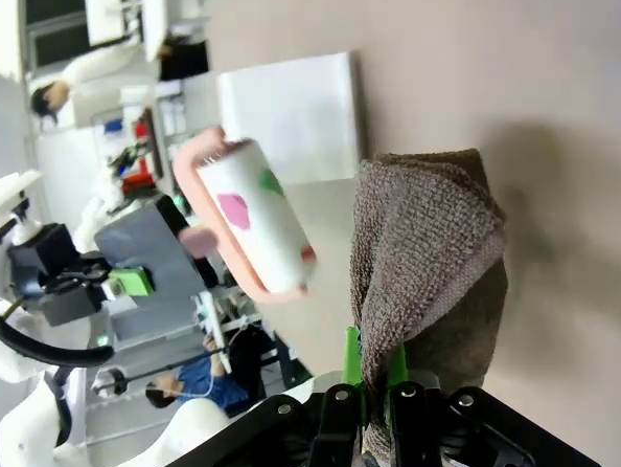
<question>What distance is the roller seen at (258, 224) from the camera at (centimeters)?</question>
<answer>About 22.9 centimeters.</answer>
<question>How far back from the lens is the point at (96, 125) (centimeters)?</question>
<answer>About 410.4 centimeters.</answer>
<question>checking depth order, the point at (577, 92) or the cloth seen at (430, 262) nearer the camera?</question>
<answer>The cloth seen at (430, 262).</answer>
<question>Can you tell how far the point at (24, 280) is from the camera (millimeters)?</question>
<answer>About 291 millimeters.</answer>
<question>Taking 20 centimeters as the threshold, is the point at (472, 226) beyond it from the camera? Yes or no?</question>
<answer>No.</answer>
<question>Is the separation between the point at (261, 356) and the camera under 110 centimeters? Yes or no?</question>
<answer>No.</answer>
